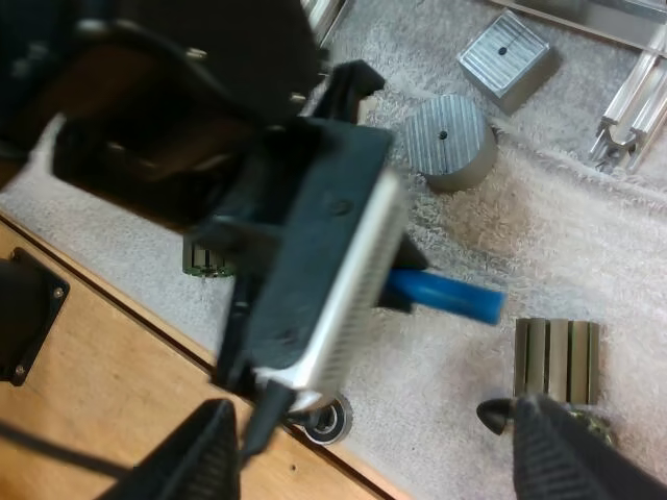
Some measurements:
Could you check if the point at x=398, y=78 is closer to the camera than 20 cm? no
